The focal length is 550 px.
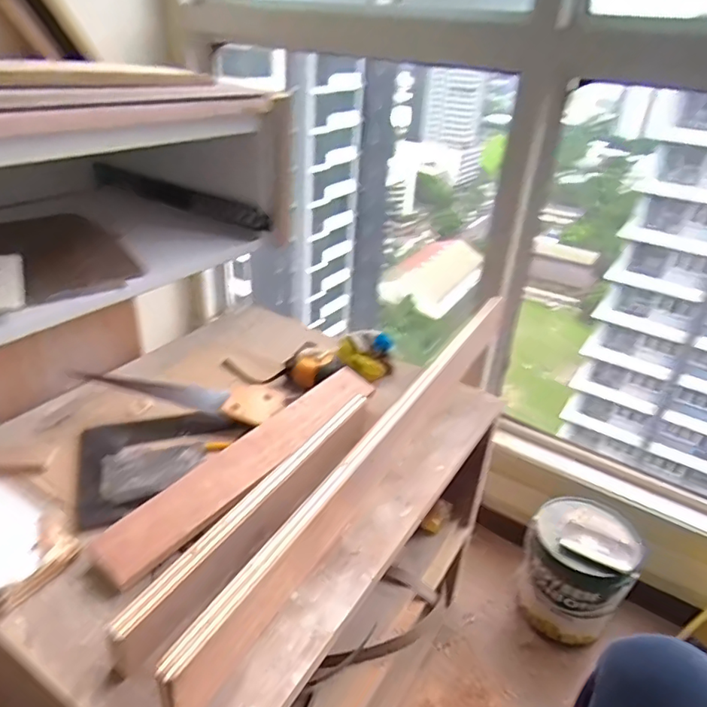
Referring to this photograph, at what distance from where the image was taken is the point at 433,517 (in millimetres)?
892

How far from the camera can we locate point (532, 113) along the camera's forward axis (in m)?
0.859

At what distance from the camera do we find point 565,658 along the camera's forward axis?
0.970 meters

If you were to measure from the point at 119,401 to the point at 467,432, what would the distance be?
0.470 meters

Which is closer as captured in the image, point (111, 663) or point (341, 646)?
point (111, 663)

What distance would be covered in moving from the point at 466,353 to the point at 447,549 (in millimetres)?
328

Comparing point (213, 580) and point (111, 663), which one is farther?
point (213, 580)

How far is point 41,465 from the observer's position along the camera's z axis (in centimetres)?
62.3

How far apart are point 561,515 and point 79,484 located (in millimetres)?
808

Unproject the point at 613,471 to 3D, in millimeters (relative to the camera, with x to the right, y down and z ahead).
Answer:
(510, 231, 1075)

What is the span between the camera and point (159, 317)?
1501 mm

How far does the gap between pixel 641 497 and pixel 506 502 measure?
254 millimetres

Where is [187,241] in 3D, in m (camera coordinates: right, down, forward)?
(-0.314, -0.211, 1.038)

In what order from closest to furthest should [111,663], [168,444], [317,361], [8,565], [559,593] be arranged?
1. [111,663]
2. [8,565]
3. [168,444]
4. [317,361]
5. [559,593]

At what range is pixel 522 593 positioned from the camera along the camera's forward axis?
40.55 inches

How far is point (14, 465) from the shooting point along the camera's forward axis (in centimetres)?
61.7

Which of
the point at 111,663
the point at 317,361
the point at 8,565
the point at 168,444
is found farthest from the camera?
the point at 317,361

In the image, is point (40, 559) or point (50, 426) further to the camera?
point (50, 426)

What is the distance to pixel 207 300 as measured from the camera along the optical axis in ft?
4.996

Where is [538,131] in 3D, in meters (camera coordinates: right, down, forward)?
(0.301, -0.360, 0.890)

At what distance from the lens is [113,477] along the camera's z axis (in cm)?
60.4

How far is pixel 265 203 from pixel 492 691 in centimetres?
94.9

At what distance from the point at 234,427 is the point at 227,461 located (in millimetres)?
88
